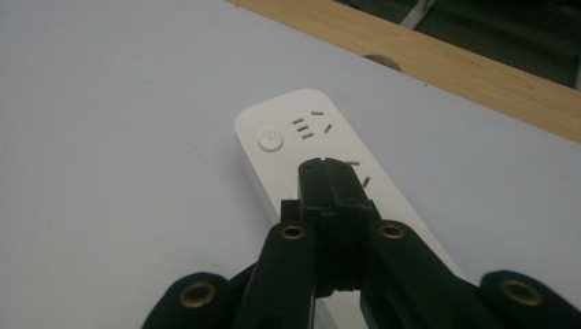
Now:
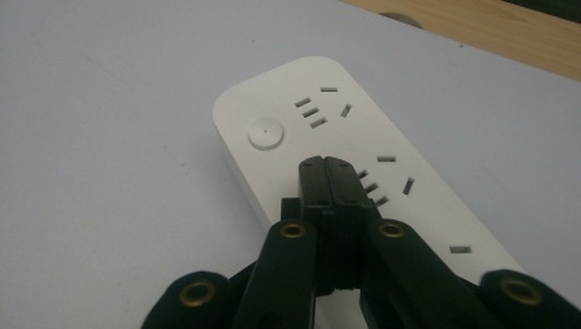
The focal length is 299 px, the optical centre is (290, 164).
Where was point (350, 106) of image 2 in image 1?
[331, 125]
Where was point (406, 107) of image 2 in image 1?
[377, 130]
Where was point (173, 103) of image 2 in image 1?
[201, 116]
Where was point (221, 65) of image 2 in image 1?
[239, 89]
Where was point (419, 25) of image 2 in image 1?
[398, 66]
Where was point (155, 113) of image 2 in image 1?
[188, 122]
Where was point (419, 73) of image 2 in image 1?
[391, 104]
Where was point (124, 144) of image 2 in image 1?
[163, 144]
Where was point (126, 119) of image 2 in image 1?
[166, 126]
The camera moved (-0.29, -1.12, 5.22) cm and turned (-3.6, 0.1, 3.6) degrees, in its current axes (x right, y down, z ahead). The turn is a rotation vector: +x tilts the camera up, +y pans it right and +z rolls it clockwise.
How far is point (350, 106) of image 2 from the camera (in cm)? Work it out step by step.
Match in image 1: (331, 125)
Lens distortion: small
Without the rotation = (331, 125) rotated by (3.6, -0.1, -3.6) degrees = (328, 103)
Disparity in x = 328 - 350 = -22 px
Pixels from centre = 328 - 290 = 38 px
Depth = (focal length · move right - pixels from centre · move ahead) / disparity = (299 · (-0.29) - 38 · 5.22) / (-22) = (-86.71 - 198.36) / (-22) = -285.07 / (-22) = 13.0 cm
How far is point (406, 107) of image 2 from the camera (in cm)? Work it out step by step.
Match in image 1: (377, 130)
Lens distortion: small
Without the rotation = (377, 130) rotated by (3.6, -0.1, -3.6) degrees = (374, 105)
Disparity in x = 374 - 406 = -32 px
Pixels from centre = 374 - 290 = 84 px
Depth = (focal length · move right - pixels from centre · move ahead) / disparity = (299 · (-0.29) - 84 · 5.22) / (-32) = (-86.71 - 438.48) / (-32) = -525.19 / (-32) = 16.4 cm
